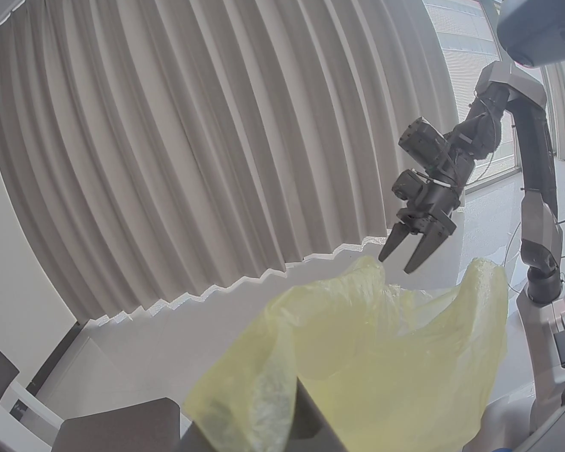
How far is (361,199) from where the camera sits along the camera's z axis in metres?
1.49

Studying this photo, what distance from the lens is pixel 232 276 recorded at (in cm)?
150.9

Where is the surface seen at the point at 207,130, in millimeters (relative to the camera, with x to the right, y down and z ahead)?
(-417, -554, 1177)

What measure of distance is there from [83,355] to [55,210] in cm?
109.3

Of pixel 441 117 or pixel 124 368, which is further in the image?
pixel 441 117

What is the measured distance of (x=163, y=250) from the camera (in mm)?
1394

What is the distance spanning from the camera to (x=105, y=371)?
923 mm

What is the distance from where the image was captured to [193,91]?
3.573ft

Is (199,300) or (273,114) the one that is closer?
(273,114)

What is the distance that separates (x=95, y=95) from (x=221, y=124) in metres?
0.88

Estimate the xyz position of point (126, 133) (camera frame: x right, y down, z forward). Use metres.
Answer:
(-0.894, -0.560, 1.059)

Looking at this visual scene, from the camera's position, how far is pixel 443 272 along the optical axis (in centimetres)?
109.3

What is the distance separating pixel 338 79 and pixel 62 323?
106.48 inches

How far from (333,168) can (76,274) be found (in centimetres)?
206.2

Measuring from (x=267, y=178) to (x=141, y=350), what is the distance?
4.373 ft

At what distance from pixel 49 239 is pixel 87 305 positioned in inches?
25.00

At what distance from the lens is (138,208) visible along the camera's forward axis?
1280 millimetres

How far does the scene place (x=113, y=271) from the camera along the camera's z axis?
1331mm

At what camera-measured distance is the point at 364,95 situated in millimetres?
1283

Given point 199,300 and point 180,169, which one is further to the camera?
point 199,300

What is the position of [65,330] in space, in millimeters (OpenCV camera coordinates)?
(-1748, 845, 1176)
